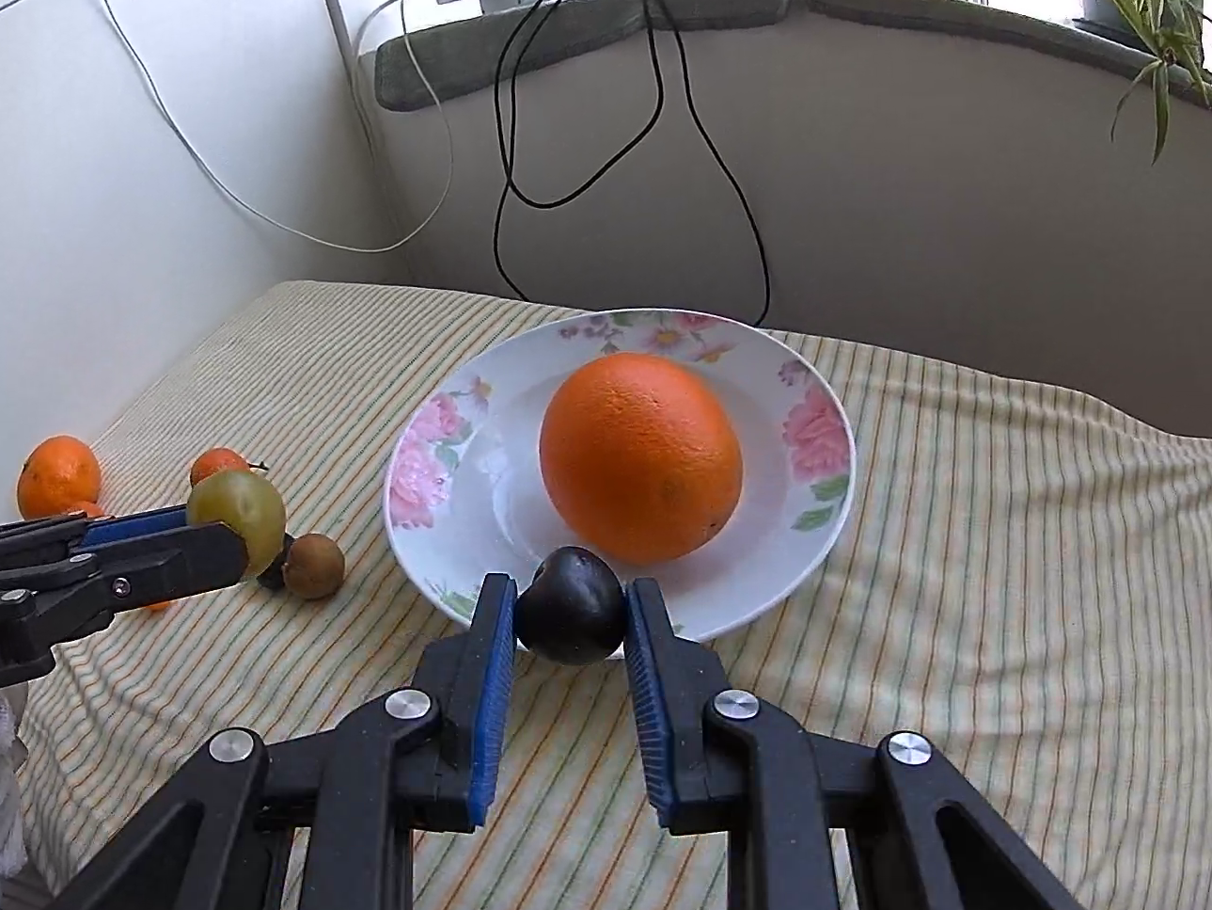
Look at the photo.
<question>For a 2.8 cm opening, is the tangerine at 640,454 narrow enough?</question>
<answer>no</answer>
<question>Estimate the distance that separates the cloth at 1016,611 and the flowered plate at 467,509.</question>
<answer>21.5 cm</answer>
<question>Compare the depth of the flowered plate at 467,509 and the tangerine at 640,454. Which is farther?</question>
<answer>the flowered plate</answer>
